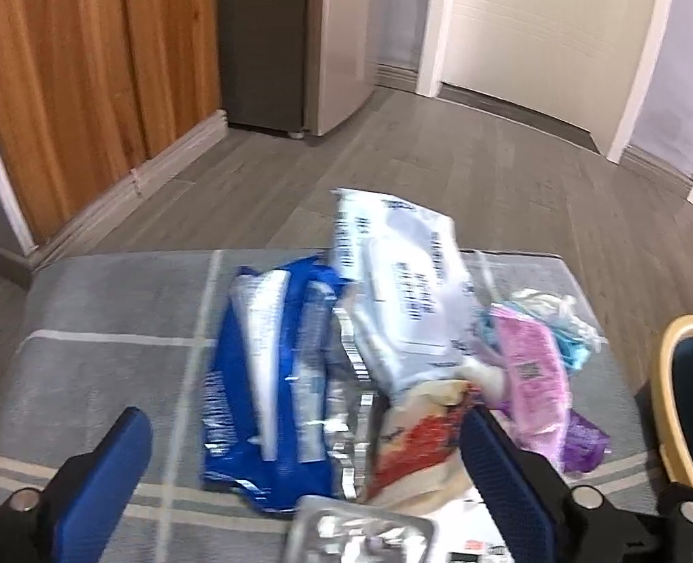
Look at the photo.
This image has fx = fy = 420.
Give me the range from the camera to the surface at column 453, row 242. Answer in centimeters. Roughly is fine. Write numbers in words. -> thirty-six centimetres
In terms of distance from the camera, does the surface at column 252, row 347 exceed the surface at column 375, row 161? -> no
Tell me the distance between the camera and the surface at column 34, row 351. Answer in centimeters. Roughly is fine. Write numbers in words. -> twenty-seven centimetres
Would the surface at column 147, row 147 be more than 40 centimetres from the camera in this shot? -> yes
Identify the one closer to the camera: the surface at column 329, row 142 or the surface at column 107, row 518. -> the surface at column 107, row 518
